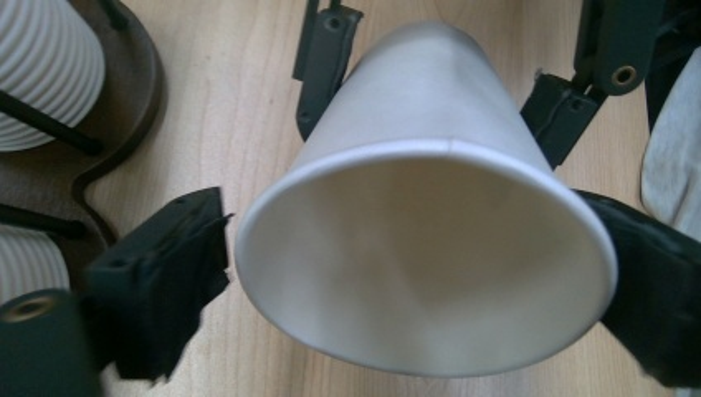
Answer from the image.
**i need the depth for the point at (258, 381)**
0.160 m.

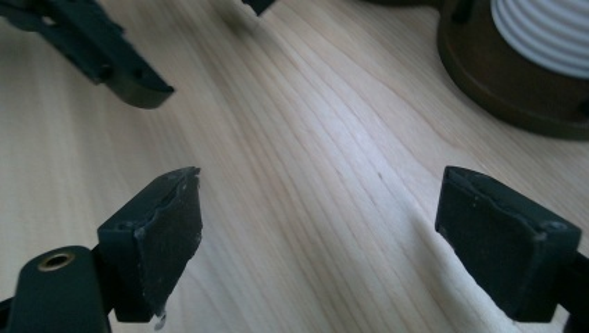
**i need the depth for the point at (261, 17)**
0.181 m.

